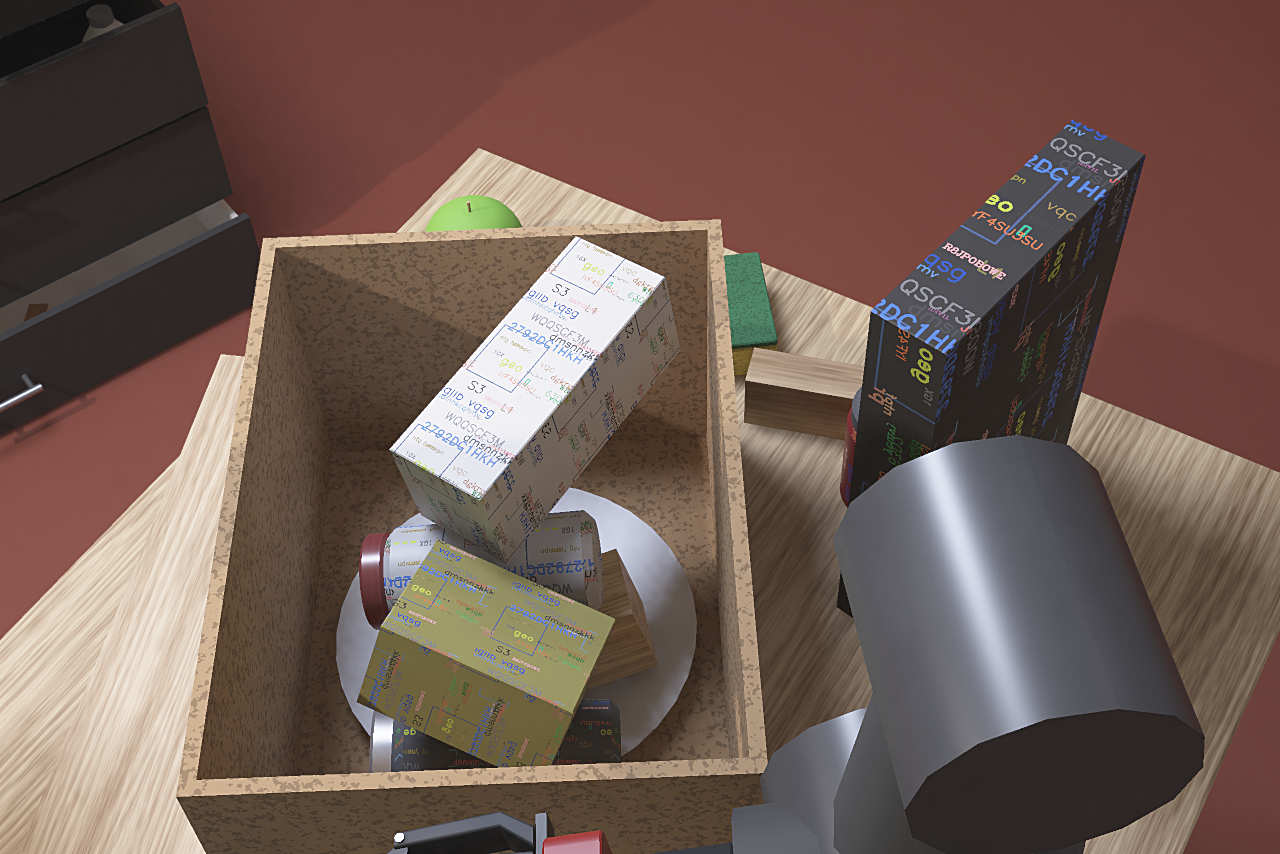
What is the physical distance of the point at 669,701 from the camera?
110.1 cm

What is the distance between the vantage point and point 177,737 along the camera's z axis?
3.679ft

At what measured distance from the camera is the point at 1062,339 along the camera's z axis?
107.7 cm

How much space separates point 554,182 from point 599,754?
23.99 inches

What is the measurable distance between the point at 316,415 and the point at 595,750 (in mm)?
356

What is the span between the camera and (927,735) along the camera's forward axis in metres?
0.573

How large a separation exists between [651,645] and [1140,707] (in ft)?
1.891

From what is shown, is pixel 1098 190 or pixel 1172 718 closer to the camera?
pixel 1172 718

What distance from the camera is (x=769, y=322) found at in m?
1.293

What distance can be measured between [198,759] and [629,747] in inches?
12.21

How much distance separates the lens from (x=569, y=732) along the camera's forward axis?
1.007 meters

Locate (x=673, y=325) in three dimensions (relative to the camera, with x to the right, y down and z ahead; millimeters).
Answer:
(21, -64, 1059)

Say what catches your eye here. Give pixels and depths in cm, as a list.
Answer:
- block (800, 393): 123.7 cm

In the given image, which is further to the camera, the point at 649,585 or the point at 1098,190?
the point at 649,585

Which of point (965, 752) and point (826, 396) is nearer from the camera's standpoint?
point (965, 752)

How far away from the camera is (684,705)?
1122 mm

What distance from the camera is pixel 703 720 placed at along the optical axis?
1.115 m

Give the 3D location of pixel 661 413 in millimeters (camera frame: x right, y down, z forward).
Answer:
(16, -10, 1242)
